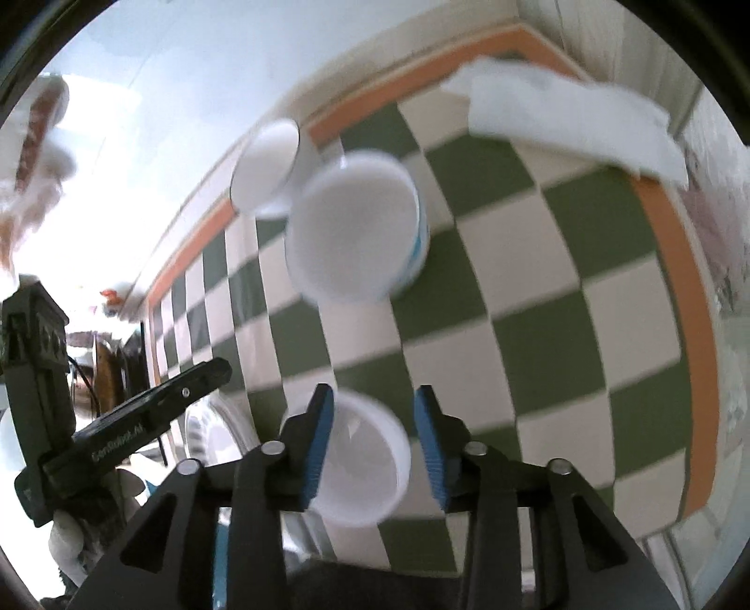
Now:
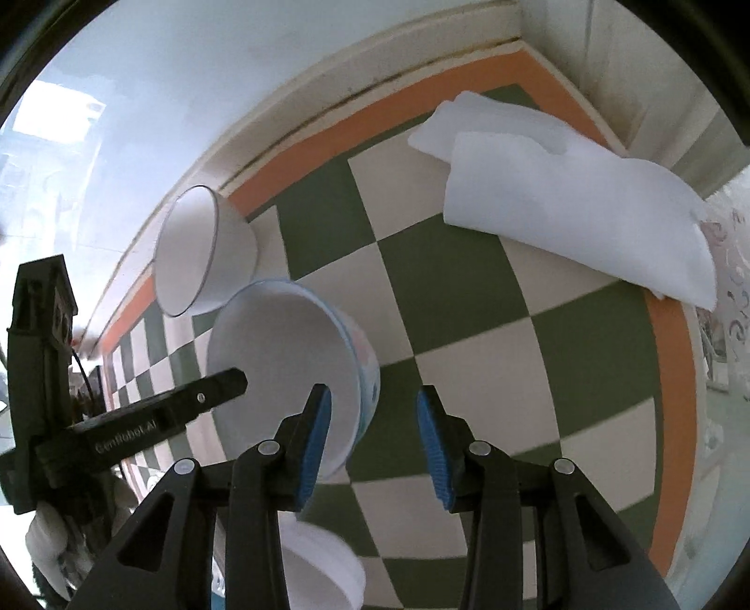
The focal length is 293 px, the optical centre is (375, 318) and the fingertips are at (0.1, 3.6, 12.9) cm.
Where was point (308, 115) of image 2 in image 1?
[364, 77]
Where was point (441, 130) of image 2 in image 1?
[463, 79]
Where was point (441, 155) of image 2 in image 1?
[463, 93]
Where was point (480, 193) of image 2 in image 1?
[493, 112]
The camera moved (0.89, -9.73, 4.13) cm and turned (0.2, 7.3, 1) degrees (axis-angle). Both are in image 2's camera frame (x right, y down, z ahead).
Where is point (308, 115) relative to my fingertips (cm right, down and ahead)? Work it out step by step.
Match in image 1: (364, 77)
Lens distortion: too large to triangulate
Estimated depth: about 21.3 cm
Right of the camera: about -6.1 cm
Down from the camera: about -18.4 cm
Offset = (right, down, depth) - fingertips = (-6.1, -18.4, 21.3) - (0.1, 3.6, 12.9) = (-6.2, -22.0, 8.4) cm
Between the fingers? no
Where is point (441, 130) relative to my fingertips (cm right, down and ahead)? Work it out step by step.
Match in image 1: (463, 79)
Lens distortion: too large to triangulate
Estimated depth: about 16.5 cm
Right of the camera: about 4.5 cm
Down from the camera: about -12.8 cm
Offset = (right, down, depth) - fingertips = (4.5, -12.8, 16.5) - (0.1, 3.6, 12.9) = (4.4, -16.4, 3.6) cm
Between the fingers? no
